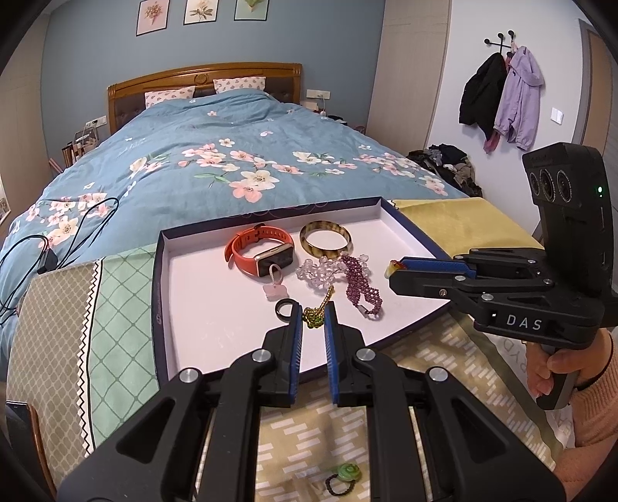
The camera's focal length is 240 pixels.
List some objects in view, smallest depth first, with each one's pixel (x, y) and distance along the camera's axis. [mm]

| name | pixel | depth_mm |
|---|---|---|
| white shallow box | [207, 313] | 192 |
| purple beaded bracelet | [358, 284] | 230 |
| orange smartwatch | [282, 255] | 233 |
| brown patterned bangle | [316, 252] | 260 |

